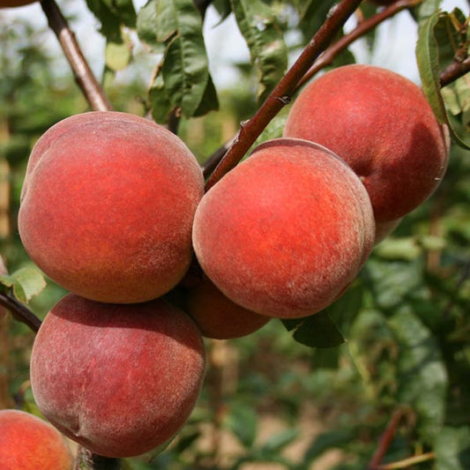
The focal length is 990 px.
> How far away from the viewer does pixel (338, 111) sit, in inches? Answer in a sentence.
I'd estimate 16.9 inches.
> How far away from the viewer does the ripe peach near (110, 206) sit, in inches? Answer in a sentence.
I'd estimate 15.0 inches.
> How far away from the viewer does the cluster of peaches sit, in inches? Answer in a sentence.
I'd estimate 15.1 inches.
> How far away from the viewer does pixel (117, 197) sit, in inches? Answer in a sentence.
I'd estimate 15.0 inches.
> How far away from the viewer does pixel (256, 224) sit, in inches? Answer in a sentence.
I'd estimate 14.9 inches.
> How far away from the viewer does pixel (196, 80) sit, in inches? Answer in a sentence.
I'd estimate 18.4 inches.
